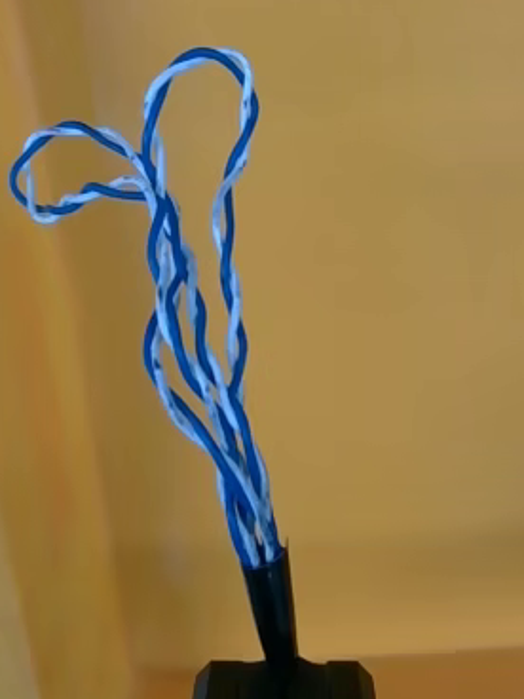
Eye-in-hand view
- What's the distance to point [338, 597] from the camera position (cm)?
= 27.0
- i need the depth for point [467, 217]
Use cm.
= 22.9
- Can you tell how far point [84, 536] is from the camera (cm)?
= 25.1
- I want the depth gap: how far behind point [152, 16] is point [107, 635] (cm)?
= 4.3
- If I'm looking through this camera, how far away is point [445, 92] (cm)?
= 21.9
- From the camera, how far is point [14, 601] (cm)?
= 20.5
- how far apart point [84, 536] and point [14, 601]
Use cm.
= 4.7
